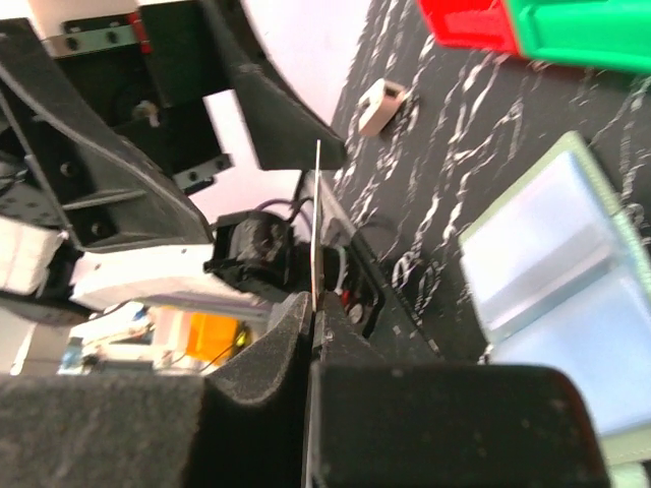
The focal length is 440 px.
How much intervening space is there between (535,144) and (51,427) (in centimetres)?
28.7

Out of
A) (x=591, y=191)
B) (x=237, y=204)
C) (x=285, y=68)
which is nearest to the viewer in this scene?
(x=591, y=191)

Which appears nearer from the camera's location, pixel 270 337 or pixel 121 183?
pixel 270 337

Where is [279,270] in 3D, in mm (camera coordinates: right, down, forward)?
(-46, 27, 440)

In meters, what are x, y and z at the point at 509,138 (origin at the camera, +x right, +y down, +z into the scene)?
(0.123, -0.070, 0.291)

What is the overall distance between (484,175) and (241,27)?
0.607 ft

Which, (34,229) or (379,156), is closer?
(34,229)

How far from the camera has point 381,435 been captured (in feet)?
0.10

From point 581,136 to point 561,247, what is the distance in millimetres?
65

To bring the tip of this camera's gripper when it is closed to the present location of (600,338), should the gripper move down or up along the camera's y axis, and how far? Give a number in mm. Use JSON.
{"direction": "down", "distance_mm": 23}

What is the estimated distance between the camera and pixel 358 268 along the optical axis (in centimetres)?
47.1

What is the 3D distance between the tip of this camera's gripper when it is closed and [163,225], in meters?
0.08

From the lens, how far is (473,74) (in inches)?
13.60

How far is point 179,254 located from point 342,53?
410 mm

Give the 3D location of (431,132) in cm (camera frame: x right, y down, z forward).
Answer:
(9.5, -9.9, 39.2)

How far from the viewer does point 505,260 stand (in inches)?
10.04

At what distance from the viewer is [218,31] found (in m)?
0.25

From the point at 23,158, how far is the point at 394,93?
0.34 meters

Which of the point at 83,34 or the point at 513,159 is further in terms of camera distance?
the point at 513,159

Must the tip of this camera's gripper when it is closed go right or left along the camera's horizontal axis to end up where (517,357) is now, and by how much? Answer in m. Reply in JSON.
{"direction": "right", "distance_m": 0.108}

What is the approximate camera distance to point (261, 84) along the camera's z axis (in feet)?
0.79

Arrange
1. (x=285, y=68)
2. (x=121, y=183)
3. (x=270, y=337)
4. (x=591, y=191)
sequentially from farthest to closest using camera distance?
(x=285, y=68), (x=591, y=191), (x=121, y=183), (x=270, y=337)

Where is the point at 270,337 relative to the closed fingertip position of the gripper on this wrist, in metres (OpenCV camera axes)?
(-0.009, 0.002, -0.048)

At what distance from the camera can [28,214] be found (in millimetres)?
329

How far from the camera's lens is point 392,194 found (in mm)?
441

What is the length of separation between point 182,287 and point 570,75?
0.40 metres

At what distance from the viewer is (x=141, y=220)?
0.637ft
